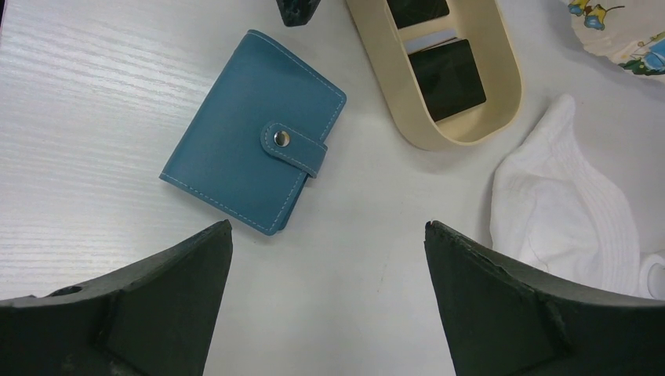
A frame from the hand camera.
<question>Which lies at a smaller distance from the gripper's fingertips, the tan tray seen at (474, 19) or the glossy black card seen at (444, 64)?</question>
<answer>the glossy black card</answer>
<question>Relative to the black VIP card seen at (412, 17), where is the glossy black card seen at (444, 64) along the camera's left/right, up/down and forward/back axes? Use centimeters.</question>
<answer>2.5 cm to the right / 3.8 cm down / 0.1 cm back</answer>
